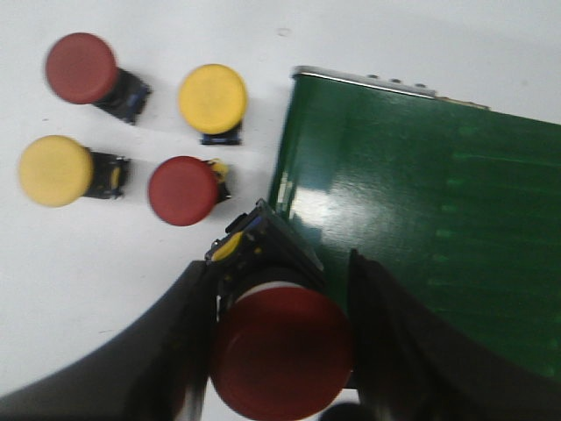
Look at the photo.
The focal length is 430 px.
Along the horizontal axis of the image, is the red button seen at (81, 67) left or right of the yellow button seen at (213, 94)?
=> left
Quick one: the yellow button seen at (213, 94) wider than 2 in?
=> No.
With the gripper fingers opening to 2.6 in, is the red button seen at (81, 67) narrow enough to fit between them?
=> Yes.
